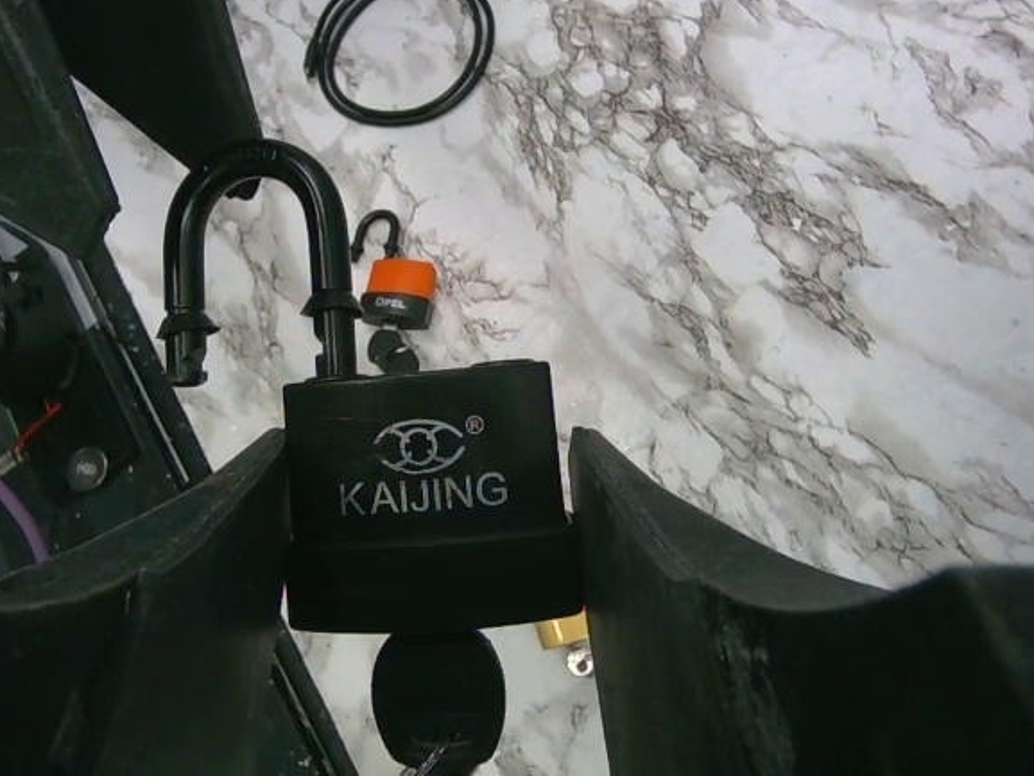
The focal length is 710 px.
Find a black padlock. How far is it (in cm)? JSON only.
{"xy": [432, 525], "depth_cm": 12.6}
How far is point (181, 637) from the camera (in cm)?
8.1
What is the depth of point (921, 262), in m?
0.415
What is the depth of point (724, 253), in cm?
43.9
